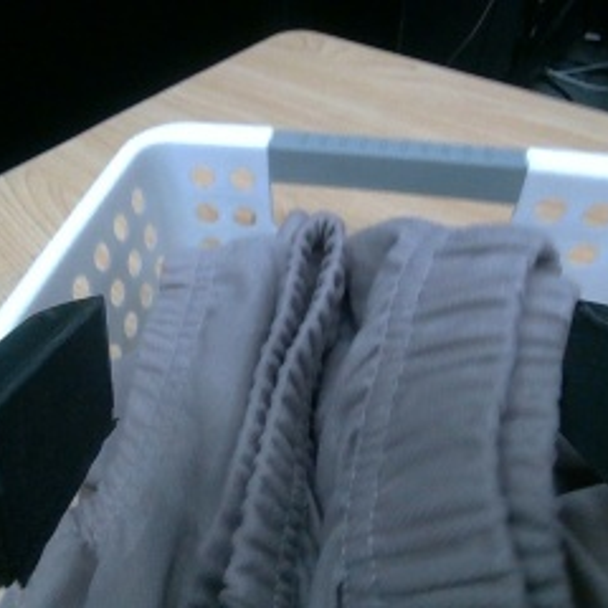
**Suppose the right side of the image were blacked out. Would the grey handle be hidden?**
Yes

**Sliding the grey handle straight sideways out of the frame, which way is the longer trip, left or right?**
Left

